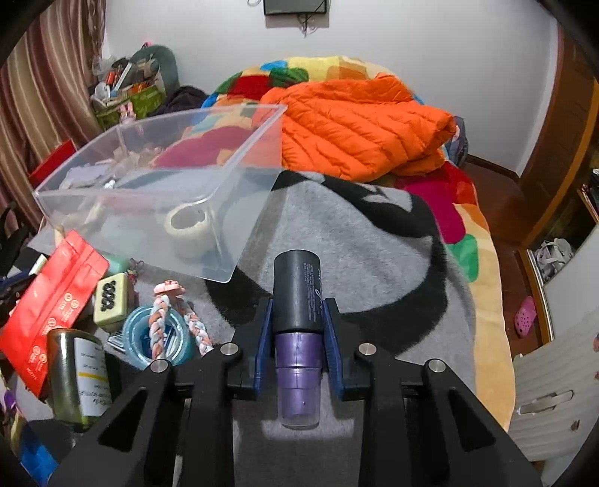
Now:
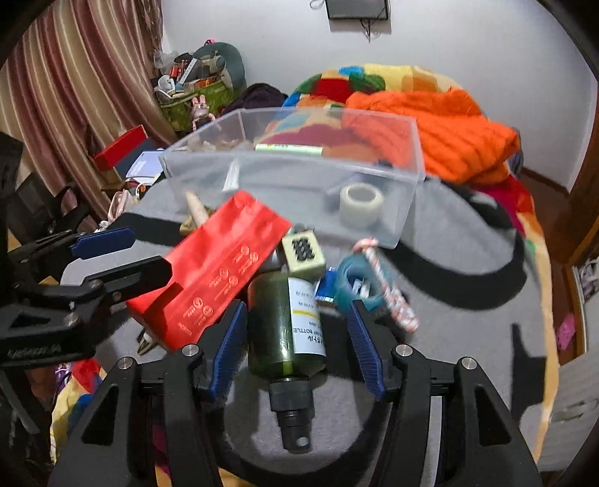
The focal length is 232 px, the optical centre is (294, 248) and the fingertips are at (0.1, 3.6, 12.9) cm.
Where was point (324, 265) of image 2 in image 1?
[121, 315]
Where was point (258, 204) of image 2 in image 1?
[83, 245]
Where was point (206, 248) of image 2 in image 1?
[40, 297]
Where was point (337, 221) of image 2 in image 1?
[172, 251]
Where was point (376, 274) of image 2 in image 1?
[151, 333]
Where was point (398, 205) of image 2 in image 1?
[216, 230]
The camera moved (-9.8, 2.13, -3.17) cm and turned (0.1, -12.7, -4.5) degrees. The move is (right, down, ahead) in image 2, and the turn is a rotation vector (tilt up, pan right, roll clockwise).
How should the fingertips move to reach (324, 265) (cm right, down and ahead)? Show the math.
In image 1: (121, 315)
Lens distortion: too large to triangulate
Depth by eye ≈ 15.4 cm
Right of the camera = (x - centre x) * depth / focal length = (324 - 294) * 15.4 / 232 = 2.0 cm
Down from the camera = (y - centre y) * depth / focal length = (265 - 248) * 15.4 / 232 = 1.1 cm
Offset = (right, down, depth) - fingertips = (2.0, 1.1, 15.4) - (0.1, 3.6, 12.9) = (1.9, -2.5, 2.5) cm
Between the fingers? no
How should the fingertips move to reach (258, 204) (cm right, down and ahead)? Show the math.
In image 1: (83, 245)
Lens distortion: too large to triangulate
Depth by eye ≈ 18.0 cm
Right of the camera = (x - centre x) * depth / focal length = (258 - 294) * 18.0 / 232 = -2.8 cm
Down from the camera = (y - centre y) * depth / focal length = (204 - 248) * 18.0 / 232 = -3.4 cm
Offset = (right, down, depth) - fingertips = (-2.8, -3.4, 18.0) - (0.1, 3.6, 12.9) = (-2.9, -7.0, 5.1) cm
Between the fingers? no
